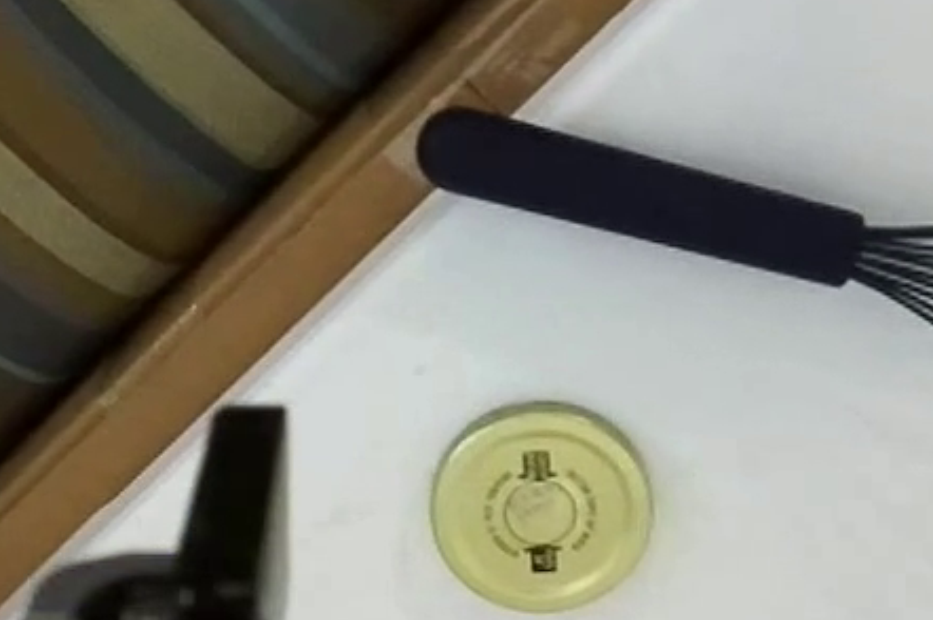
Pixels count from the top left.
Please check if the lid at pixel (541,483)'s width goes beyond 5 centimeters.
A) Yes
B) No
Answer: A
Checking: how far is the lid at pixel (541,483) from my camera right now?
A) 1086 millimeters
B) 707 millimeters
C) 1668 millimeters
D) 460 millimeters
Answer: D
